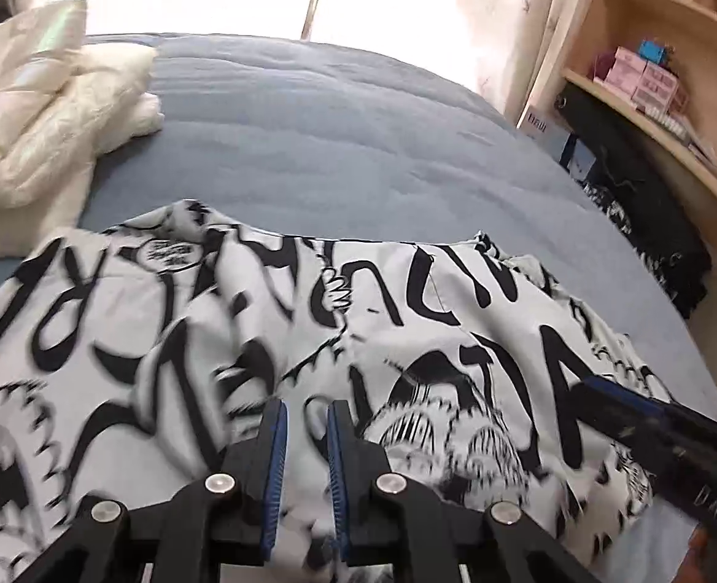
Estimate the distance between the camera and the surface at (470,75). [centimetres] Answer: Roughly 126.1 cm.
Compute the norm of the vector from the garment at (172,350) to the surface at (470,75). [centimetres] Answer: 147.9 cm or so.
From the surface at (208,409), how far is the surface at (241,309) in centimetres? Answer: Roughly 7.3 cm.
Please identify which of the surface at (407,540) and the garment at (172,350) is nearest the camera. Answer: The surface at (407,540).
